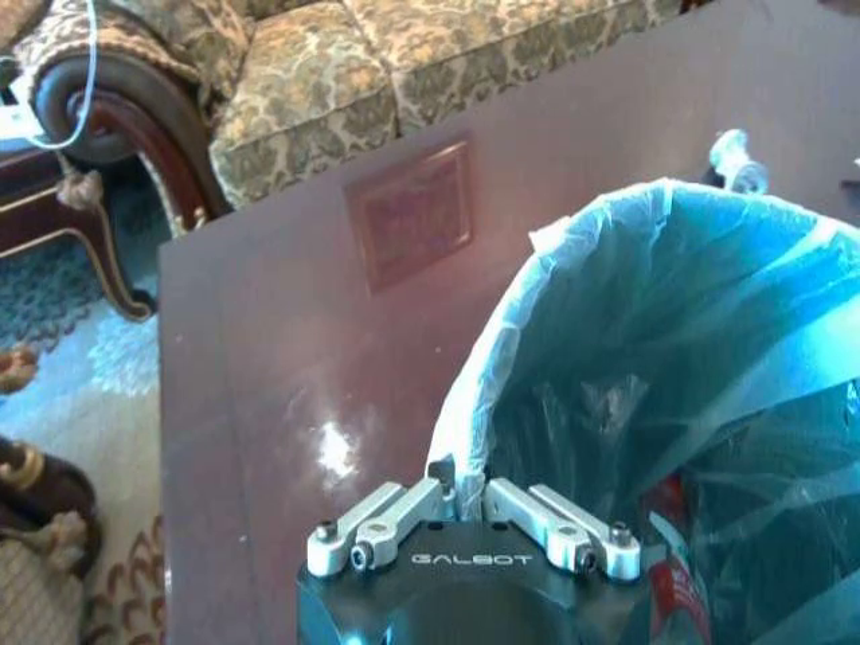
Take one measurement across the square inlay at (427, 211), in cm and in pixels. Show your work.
Real size ≈ 22.0 cm
Edges: (357, 241), (470, 193)
Size in pixels = √((470 − 357)² + (241 − 193)²) = 123 px
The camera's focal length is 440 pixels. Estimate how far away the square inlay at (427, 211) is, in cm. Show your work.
Depth = focal length × real size ÷ size in pixels = 440 × 22.0 ÷ 123 = 78.7 cm
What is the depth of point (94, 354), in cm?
140.0
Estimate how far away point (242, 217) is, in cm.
85.7
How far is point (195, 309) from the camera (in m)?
0.735
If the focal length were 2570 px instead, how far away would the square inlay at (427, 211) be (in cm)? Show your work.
Depth = focal length × real size ÷ size in pixels = 2570 × 22.0 ÷ 123 = 459.7 cm
